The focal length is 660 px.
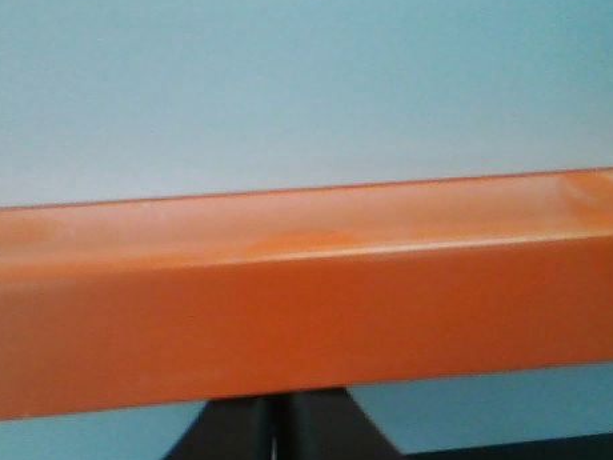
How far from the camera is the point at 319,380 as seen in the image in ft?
0.31

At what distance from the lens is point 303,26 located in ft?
0.33

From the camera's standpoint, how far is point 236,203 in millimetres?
108

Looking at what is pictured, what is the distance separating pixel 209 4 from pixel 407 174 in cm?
4.4

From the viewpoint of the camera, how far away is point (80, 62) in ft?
0.32

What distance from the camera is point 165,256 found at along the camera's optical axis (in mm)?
90

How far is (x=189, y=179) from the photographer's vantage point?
10.9 cm

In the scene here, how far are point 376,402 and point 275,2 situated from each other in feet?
0.28

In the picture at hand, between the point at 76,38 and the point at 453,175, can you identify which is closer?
the point at 76,38

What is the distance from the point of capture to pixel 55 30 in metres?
0.09

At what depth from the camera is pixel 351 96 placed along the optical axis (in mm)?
107

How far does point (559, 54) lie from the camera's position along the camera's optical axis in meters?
0.11

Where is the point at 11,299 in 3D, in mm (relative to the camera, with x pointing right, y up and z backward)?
(-39, -9, -86)

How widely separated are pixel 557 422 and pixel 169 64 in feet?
0.40

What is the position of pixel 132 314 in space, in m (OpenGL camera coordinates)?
(-0.024, -0.011, -0.089)

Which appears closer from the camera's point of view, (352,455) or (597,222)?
(352,455)

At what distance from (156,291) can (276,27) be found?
44 mm

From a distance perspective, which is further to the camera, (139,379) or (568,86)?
(568,86)

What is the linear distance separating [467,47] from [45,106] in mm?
67

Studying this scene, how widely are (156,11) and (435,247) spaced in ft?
0.17

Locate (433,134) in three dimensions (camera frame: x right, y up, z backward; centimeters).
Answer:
(2.1, 1.6, -11.3)
